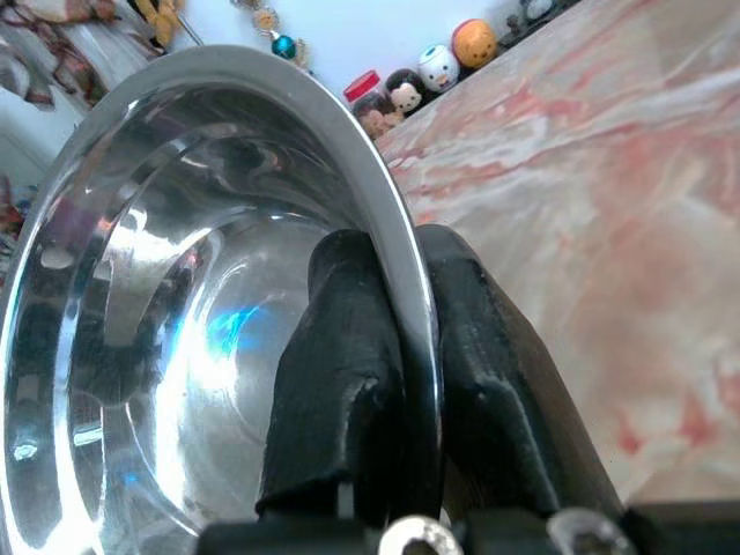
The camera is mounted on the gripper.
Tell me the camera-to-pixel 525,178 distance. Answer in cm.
37.3 cm
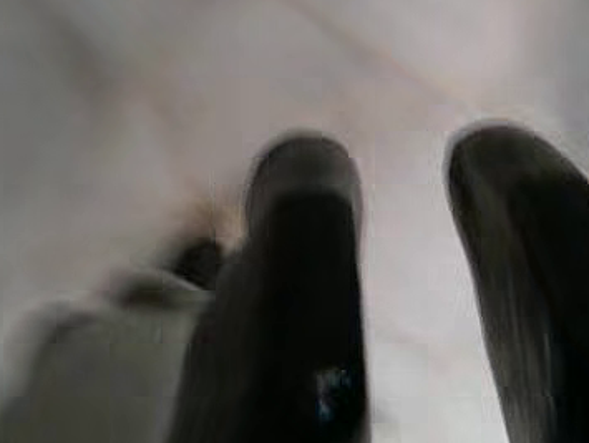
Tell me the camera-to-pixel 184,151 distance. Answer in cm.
64.1 cm
